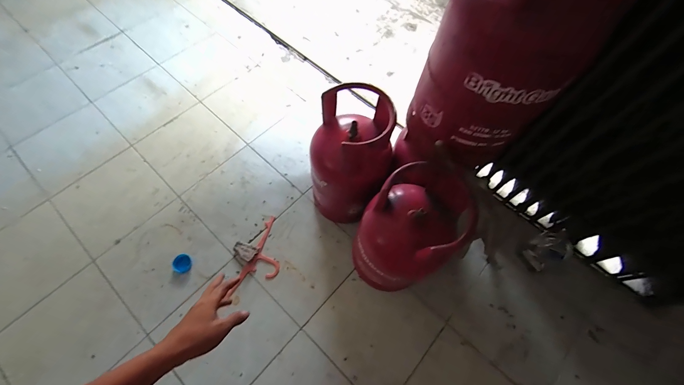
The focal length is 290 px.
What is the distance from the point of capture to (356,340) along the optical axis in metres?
1.130

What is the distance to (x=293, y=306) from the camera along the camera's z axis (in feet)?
3.806

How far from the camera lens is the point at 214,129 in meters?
1.521

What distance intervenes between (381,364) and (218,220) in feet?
2.972

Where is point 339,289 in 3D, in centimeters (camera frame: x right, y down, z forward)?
(-0.9, 40.2, 119.8)

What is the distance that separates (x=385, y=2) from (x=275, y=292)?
219.1cm

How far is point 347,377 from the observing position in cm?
107.1

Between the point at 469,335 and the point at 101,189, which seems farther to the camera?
the point at 101,189

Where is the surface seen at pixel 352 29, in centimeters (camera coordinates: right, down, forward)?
(7.6, -111.7, 198.8)

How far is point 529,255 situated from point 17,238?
7.205 feet

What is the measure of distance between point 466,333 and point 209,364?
97.0 centimetres

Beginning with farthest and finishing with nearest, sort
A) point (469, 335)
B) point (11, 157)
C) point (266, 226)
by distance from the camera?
point (11, 157) → point (266, 226) → point (469, 335)

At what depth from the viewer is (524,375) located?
3.626 ft

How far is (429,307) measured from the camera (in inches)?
46.16

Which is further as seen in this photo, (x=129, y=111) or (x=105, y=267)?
(x=129, y=111)

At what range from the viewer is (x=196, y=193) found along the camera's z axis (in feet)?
4.508

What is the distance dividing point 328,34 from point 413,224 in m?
1.657

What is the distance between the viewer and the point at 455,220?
2.958 ft

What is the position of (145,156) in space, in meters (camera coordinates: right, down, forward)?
(-0.988, -0.179, 1.452)

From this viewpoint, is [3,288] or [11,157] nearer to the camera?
[3,288]

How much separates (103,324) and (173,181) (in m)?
0.635

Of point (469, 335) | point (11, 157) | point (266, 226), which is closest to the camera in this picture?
point (469, 335)

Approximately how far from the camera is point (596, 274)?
1.267 meters
